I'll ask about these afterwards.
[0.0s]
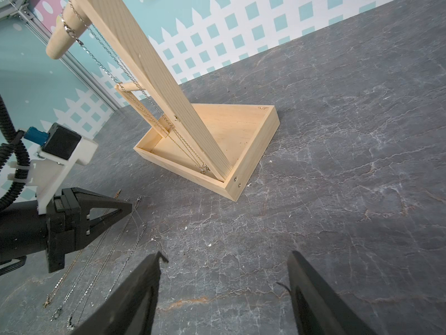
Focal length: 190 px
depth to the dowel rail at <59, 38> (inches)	7.9
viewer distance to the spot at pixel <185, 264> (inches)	10.0
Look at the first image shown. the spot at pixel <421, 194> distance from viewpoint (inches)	7.1
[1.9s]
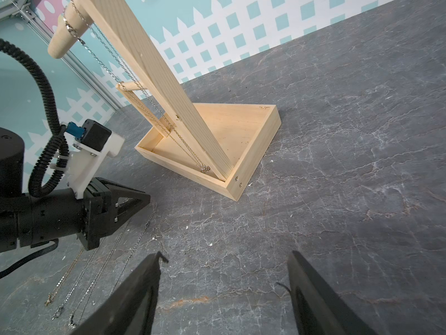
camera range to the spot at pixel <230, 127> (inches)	14.8
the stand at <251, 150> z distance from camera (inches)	10.6
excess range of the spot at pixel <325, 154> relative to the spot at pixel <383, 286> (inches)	3.6
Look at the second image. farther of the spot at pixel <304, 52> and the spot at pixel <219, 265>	spot at pixel <304, 52>
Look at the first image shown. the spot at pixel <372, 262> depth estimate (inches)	6.7
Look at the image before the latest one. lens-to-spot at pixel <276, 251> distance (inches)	8.3
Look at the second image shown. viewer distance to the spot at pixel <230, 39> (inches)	21.1
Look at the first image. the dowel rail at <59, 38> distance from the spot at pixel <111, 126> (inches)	23.9
